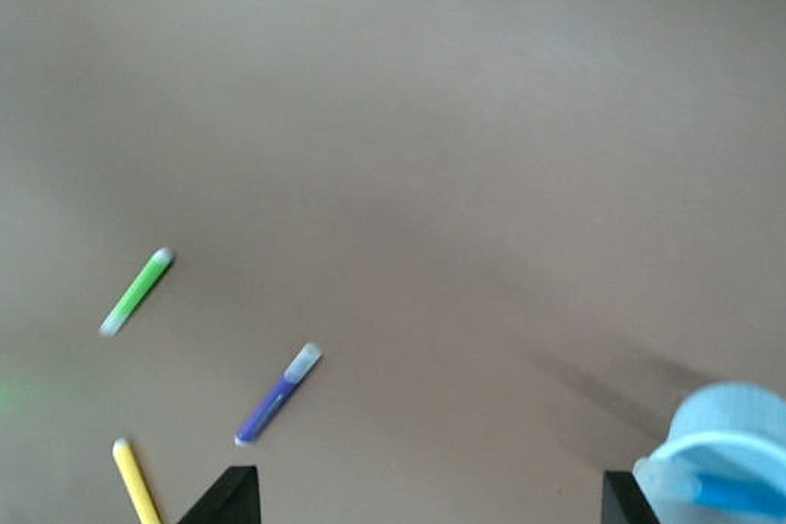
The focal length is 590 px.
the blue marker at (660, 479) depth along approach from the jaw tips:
0.133 m
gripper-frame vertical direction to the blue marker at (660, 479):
down
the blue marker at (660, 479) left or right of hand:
right
